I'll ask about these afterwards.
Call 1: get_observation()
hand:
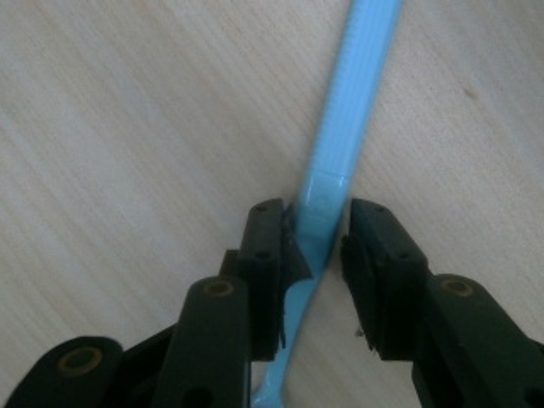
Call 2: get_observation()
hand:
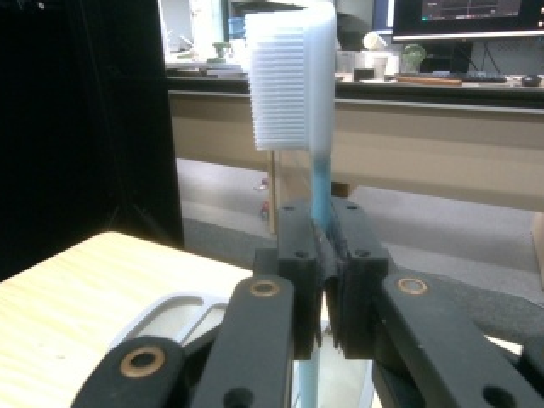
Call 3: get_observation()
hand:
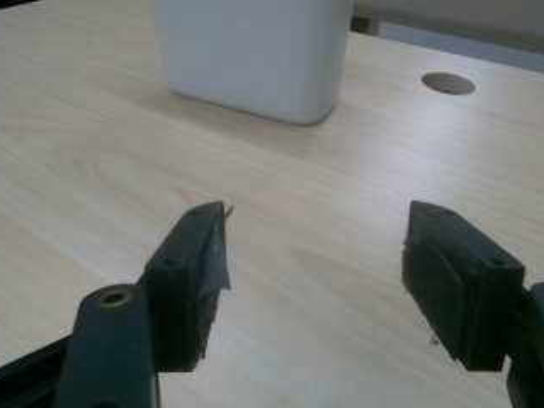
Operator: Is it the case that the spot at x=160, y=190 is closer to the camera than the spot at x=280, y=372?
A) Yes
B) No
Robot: B
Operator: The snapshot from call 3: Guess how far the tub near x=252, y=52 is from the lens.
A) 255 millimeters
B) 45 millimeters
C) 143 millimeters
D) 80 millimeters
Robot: A
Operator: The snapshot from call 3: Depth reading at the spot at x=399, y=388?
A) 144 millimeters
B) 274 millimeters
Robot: A
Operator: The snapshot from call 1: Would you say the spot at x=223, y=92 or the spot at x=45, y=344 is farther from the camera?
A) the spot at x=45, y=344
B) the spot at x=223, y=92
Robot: A
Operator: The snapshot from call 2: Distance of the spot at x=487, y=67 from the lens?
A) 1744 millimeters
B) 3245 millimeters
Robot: A
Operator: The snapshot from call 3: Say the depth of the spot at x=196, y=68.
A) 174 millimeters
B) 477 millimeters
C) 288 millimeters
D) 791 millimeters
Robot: C
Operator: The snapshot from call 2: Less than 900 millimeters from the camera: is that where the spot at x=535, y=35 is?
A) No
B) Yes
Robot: A
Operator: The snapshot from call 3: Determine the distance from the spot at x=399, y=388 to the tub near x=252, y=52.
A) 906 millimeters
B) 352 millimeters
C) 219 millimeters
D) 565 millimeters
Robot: C
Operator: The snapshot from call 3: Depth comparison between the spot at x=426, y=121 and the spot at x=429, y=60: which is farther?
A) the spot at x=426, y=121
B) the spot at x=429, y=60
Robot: B
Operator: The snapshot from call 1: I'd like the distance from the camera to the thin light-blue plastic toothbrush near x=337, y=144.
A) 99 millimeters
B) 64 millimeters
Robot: A
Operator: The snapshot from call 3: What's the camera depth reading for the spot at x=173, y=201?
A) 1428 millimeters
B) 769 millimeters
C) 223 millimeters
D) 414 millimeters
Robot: C
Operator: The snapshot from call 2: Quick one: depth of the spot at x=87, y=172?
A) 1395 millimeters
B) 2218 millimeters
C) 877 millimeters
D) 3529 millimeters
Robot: A
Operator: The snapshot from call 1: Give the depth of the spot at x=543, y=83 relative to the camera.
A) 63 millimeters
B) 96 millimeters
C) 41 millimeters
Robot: B
